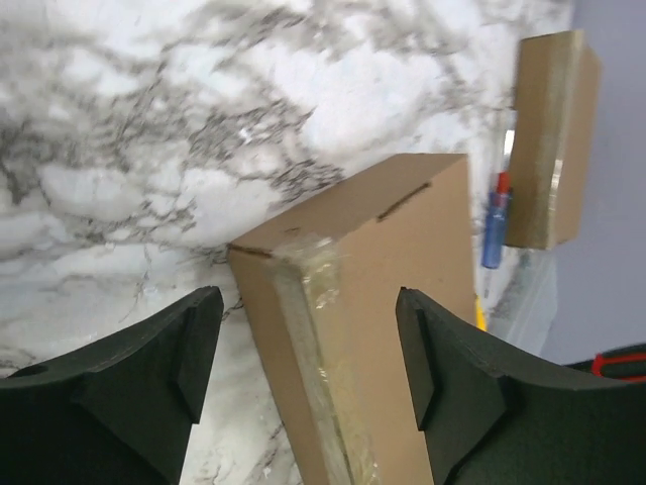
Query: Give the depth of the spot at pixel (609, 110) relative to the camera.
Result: About 64.3 centimetres from the camera.
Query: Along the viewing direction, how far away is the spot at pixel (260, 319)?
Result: I'd estimate 22.6 centimetres.
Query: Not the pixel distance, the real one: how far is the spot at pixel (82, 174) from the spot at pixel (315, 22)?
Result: It's about 16.6 centimetres.
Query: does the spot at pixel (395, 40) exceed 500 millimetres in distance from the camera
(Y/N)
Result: N
